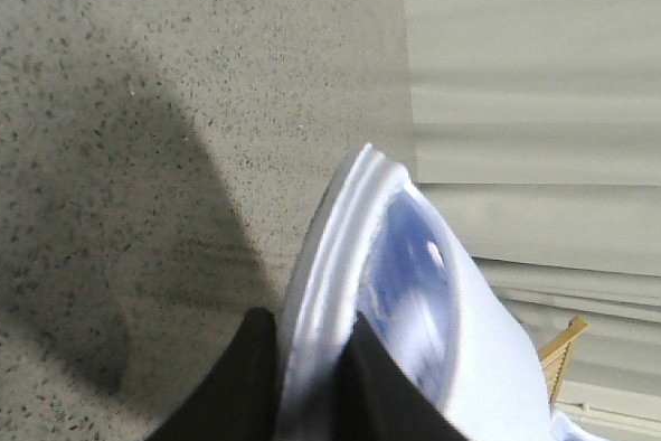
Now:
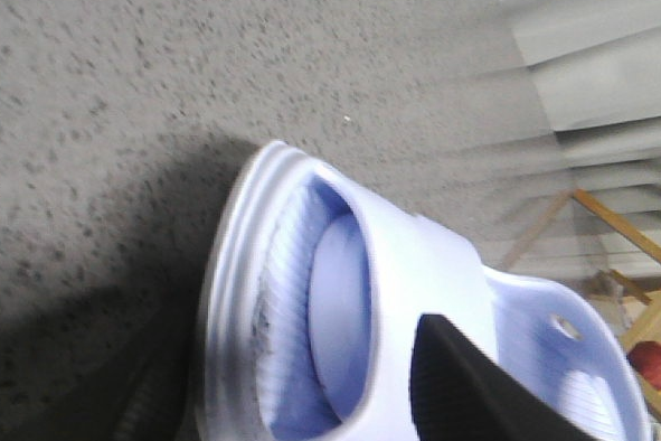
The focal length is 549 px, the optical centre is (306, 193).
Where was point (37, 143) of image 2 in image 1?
[156, 20]
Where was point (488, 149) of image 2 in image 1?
hidden
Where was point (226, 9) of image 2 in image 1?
[260, 10]
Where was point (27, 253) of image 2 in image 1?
[132, 75]
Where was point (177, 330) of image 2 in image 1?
on the gripper
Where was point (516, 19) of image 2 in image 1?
[420, 141]
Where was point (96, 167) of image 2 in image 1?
[174, 53]
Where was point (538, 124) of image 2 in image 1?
hidden
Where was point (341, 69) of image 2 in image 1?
[306, 93]
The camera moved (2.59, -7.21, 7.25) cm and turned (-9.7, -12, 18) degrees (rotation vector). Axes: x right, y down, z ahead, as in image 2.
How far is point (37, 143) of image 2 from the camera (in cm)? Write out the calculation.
Same point in image 1: (156, 20)
Lens distortion: small
With the camera's turn undone = (156, 20) rotated by (9.7, 12, -18) degrees = (207, -37)
Parallax in y = -37 - 143 = -180 px
Pixels from centre = -37 - 193 = -230 px
Depth = (focal length * move down - pixels from centre * move ahead) / parallax = (549 * (-7.21) - (-230) * 7.25) / (-180) = (-3958.29 - (-1667.5)) / (-180) = -2290.79 / (-180) = 12.7 cm
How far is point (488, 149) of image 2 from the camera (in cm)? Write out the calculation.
Same point in image 1: hidden, so can't triangulate
Estimated depth ≈ 48.6 cm
